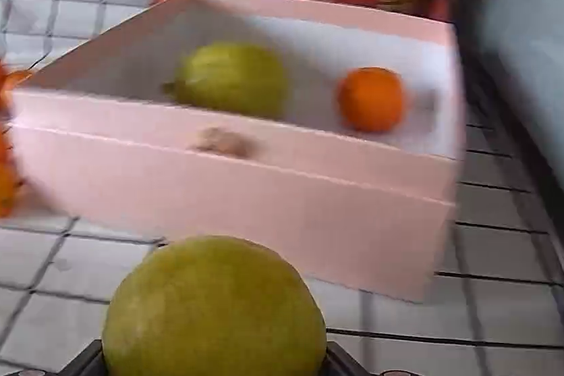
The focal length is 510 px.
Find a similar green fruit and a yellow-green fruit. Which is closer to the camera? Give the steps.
Similar green fruit: at (235, 80), depth ~ 26.4 cm
Yellow-green fruit: at (214, 337), depth ~ 10.7 cm
Compare the depths: 10.7 < 26.4
Closer to the camera: yellow-green fruit
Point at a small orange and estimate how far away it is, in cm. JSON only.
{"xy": [371, 98], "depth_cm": 28.7}
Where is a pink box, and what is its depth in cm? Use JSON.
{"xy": [241, 188], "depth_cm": 19.6}
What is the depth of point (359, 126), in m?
0.299
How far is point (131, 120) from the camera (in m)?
0.200
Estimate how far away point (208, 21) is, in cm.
35.5
